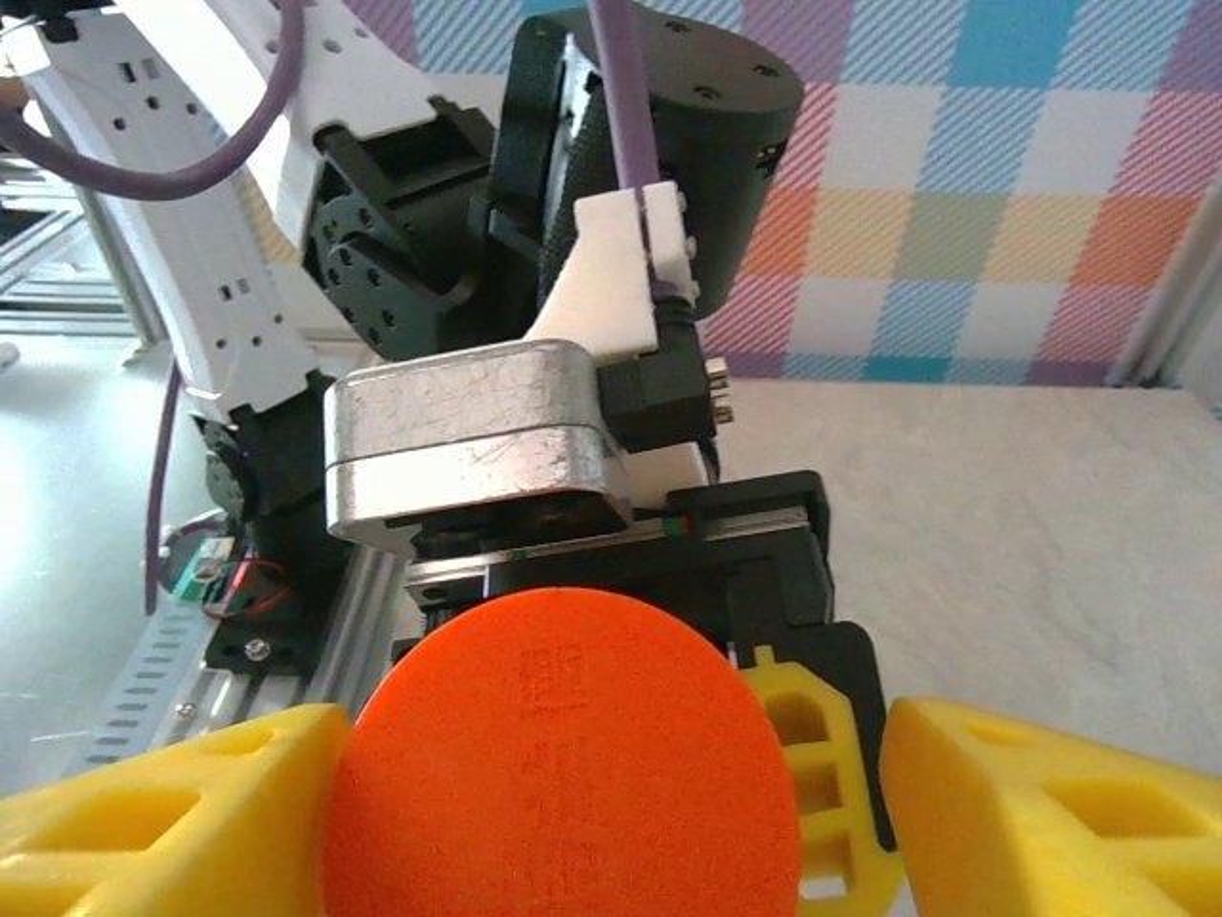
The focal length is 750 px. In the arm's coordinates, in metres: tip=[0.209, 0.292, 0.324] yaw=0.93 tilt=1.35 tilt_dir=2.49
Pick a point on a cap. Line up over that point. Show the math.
Cap: at (564, 763)
Spot straight below the gripper: (614, 744)
Error right in the image: about -0.005 m
Error up in the image: about -0.008 m
Image right, in the arm's axes = (cos(yaw), sin(yaw)) = (cos(0.93), sin(0.93)) = (0.598, 0.802)
Image up, in the arm's axes = (-sin(yaw), cos(yaw)) = (-0.802, 0.598)
Move = error right * image right + error up * image up = -0.005 * (0.598, 0.802) + (-0.008) * (-0.802, 0.598) = (0.003, -0.009) m
New position = tip + move = (0.209, 0.292) + (0.003, -0.009) = (0.212, 0.283) m
Length of the move = sqrt(0.003^2 + (-0.009)^2) = 0.009 m
Lined up to begin with (within 0.02 m)? 0.009 < 0.02, so yes
